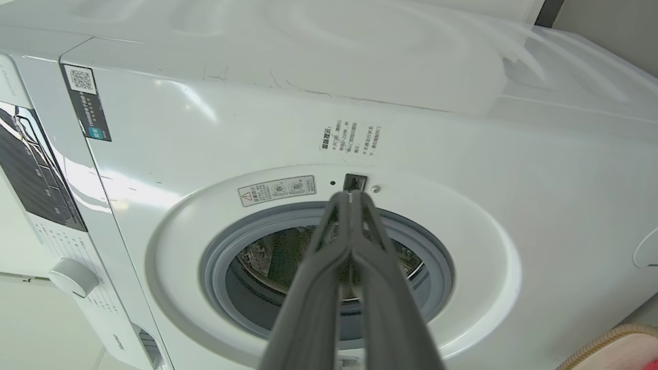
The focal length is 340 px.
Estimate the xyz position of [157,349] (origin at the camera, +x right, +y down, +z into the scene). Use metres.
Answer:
(-0.286, 0.274, 0.567)

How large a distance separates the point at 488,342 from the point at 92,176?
568 millimetres

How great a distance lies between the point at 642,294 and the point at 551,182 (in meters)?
0.295

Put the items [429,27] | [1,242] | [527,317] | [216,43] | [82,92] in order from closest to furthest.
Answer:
[82,92] → [216,43] → [527,317] → [429,27] → [1,242]

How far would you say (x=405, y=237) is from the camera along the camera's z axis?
15.06 inches

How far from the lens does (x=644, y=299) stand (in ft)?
1.428

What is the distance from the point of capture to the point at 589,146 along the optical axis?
0.281 metres

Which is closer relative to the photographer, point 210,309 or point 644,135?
point 644,135

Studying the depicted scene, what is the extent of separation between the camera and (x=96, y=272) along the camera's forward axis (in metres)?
0.432

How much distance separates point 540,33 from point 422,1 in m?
0.258

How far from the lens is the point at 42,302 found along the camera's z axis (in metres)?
1.141

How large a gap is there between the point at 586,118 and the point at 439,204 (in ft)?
0.523

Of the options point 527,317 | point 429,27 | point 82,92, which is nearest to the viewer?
point 82,92

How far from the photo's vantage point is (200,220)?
1.234ft

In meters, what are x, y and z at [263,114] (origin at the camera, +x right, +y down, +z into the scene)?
(-0.052, -0.057, 0.272)

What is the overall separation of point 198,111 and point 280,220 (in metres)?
0.150

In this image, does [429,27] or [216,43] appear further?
[429,27]

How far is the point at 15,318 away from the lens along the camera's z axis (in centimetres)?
109.0

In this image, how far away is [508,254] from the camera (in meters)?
0.388

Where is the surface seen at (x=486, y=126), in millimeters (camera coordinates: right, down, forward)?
(131, -49, 272)

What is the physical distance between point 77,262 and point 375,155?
0.400m

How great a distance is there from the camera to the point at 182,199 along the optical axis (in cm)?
33.6

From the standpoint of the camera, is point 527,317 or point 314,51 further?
point 527,317
